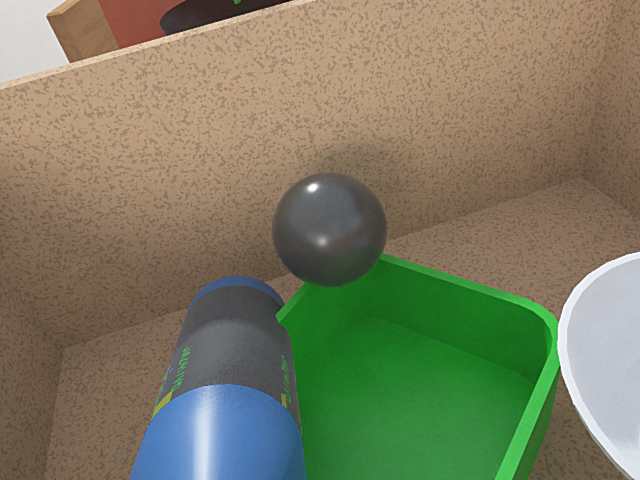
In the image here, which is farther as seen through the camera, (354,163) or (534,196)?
(534,196)

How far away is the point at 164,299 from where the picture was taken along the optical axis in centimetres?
33.7

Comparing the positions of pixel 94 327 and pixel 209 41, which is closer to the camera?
pixel 209 41

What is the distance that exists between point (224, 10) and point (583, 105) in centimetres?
28.9

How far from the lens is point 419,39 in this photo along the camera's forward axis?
10.91 inches

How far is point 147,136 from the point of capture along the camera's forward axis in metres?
0.27

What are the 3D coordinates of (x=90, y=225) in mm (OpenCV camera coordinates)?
(-130, -8, 291)

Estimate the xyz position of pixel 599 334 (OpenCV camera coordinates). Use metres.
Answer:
(0.113, 0.038, 0.206)

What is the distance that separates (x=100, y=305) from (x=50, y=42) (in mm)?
2005

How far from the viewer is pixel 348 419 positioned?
0.26 metres

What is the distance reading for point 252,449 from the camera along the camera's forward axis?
155 mm

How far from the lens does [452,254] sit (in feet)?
1.11

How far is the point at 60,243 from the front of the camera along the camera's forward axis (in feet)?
0.96

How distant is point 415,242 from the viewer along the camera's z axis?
0.35 meters

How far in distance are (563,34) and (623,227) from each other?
0.13 meters

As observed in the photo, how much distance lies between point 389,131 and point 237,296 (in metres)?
0.14

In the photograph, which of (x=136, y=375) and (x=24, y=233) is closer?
(x=24, y=233)
